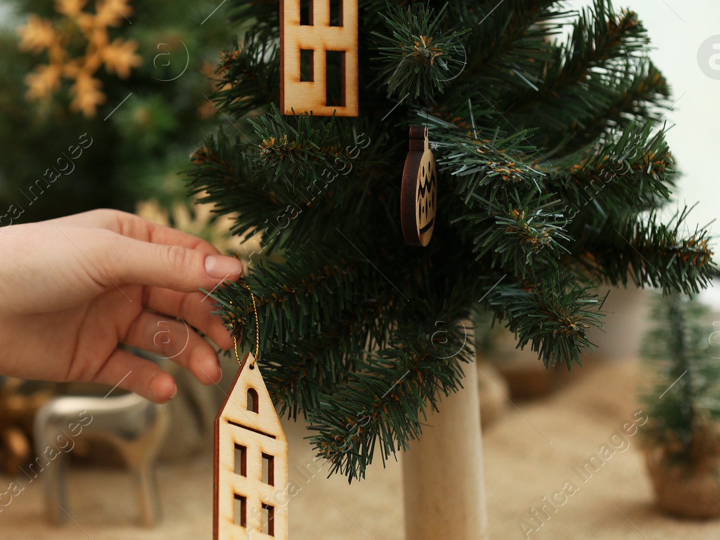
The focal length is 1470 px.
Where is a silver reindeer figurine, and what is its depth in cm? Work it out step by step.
Pixel: (112, 426)
Endpoints: (37, 451), (164, 437)
Size in the image = sqrt((164 - 37)^2 + (451 - 437)^2) = 128 px
Real size ≈ 6.7 cm
Depth = focal length * real size / size in the image = 1470 * 6.7 / 128 = 76.9 cm
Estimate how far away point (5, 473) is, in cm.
86.8
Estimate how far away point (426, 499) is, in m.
0.575
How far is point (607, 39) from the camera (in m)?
0.560
